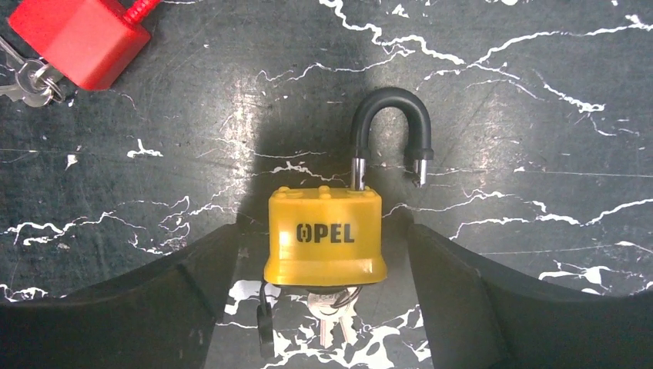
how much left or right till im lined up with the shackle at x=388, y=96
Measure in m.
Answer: 0.027 metres to the right
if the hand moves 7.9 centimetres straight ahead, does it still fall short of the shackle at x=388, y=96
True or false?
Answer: False
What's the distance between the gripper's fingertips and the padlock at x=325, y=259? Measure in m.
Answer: About 0.024 metres
